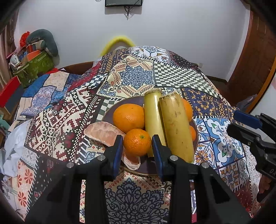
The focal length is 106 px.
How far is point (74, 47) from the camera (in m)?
0.998
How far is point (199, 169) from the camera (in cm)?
6.1
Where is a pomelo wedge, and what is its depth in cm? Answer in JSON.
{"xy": [103, 133], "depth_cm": 15.6}
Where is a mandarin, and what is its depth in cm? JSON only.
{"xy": [137, 142], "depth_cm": 10.9}
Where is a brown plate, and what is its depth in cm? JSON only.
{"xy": [107, 114], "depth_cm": 21.3}
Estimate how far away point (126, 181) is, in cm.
13.8
